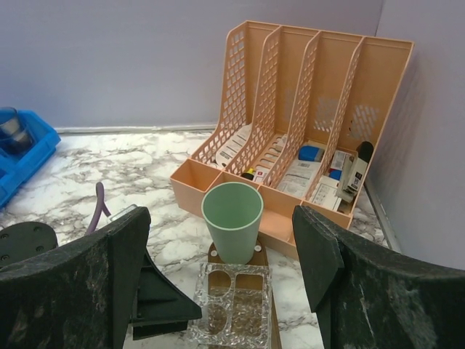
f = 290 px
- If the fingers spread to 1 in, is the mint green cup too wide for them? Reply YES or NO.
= YES
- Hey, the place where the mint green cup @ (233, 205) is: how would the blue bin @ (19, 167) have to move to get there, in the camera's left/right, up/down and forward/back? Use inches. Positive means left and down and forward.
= [-19.1, 2.6, -7.3]
